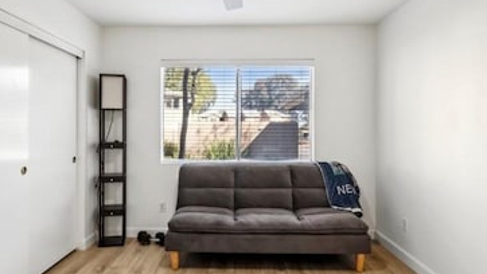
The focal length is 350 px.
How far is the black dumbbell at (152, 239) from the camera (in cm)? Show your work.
Endpoints: (136, 237), (164, 239)
Physical size ≈ 31.1 cm
Size in pixels = sqrt((164 - 136)^2 + (239 - 237)^2) = 28 px
Distance = focal length * physical size / size in pixels = 350 * 31.1 / 28 = 388.8 cm
